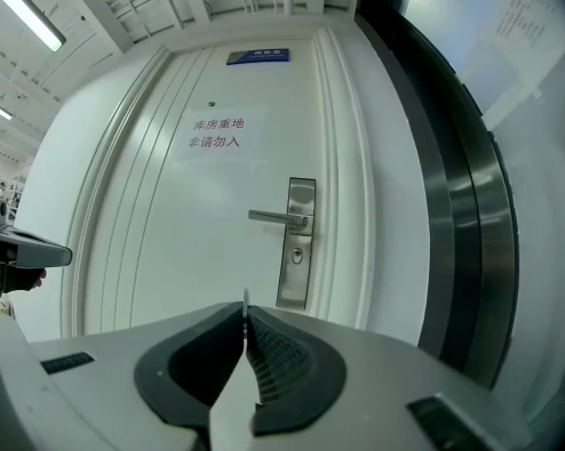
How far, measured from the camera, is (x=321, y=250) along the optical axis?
0.419m

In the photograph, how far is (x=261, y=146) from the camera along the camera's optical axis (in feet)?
1.641

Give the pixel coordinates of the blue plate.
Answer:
(259, 54)

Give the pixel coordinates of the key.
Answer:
[245, 299]

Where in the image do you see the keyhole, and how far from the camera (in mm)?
[295,256], 429 mm

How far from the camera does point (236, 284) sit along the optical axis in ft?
1.364

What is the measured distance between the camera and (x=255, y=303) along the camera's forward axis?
1.337ft

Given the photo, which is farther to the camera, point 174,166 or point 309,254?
point 174,166

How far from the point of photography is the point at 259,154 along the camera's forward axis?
0.494 m

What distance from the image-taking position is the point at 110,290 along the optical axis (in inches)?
15.12

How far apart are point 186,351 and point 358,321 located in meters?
0.404

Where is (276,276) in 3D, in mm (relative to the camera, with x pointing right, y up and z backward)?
(-14, -129, -424)

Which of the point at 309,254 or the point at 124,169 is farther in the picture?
the point at 124,169

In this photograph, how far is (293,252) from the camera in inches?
16.95

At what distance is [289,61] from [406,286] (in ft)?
3.152

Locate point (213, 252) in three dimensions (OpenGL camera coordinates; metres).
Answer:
(-0.182, -0.075, -0.430)

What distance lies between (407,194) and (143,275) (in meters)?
0.804

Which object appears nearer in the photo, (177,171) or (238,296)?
(238,296)

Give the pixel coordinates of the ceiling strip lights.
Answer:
[20,3]

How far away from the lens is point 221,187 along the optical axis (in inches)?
18.47

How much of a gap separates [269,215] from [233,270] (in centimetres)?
17.3
